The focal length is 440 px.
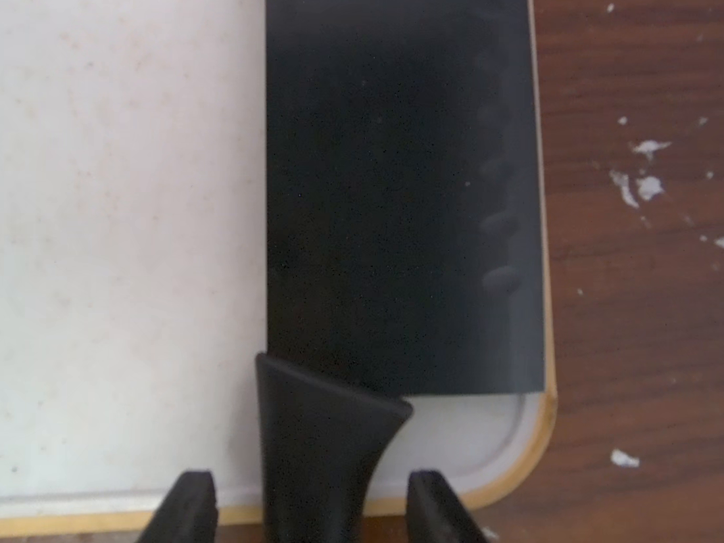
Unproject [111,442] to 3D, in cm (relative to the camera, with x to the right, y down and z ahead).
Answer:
(-6.5, 4.1, 10.9)

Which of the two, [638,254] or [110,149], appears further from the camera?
[638,254]

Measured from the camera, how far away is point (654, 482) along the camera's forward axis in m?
0.136

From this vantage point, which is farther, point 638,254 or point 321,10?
point 638,254

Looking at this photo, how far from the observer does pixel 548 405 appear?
126 millimetres

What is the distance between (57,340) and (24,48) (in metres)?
0.072

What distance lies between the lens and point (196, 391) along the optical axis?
0.112 m

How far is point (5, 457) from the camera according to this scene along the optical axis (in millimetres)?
104

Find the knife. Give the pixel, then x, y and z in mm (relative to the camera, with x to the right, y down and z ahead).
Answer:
[390,120], at (7, -35, 109)

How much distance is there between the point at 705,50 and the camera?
0.437 feet

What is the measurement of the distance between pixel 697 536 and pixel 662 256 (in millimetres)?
69

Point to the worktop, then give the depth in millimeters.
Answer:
(705, 4), 133 millimeters

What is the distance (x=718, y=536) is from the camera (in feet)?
0.459

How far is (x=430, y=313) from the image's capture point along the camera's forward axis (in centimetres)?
11.0

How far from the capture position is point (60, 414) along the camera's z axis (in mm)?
106

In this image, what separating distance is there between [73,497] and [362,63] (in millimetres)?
126

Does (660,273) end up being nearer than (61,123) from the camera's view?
No

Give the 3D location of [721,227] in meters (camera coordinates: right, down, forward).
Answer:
(0.095, -0.012, 0.136)

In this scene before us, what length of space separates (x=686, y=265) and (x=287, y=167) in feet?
0.361
